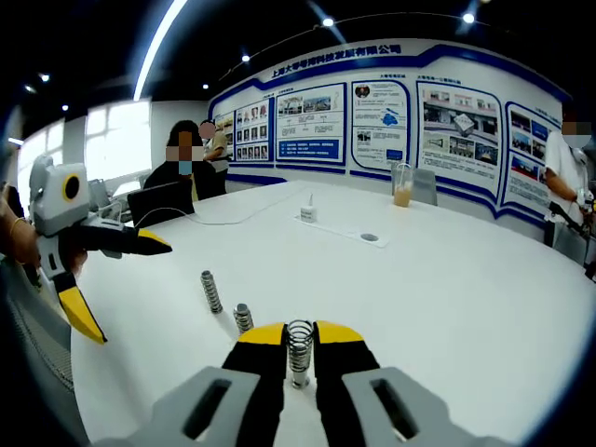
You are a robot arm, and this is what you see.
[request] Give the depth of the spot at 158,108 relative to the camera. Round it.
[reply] 2.9 m.
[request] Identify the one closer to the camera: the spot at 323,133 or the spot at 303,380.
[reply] The spot at 303,380.
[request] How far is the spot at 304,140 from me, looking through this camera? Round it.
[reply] 2.5 m.
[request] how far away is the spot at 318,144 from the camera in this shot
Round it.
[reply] 2.4 m.
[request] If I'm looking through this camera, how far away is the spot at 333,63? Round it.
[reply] 1.8 m.
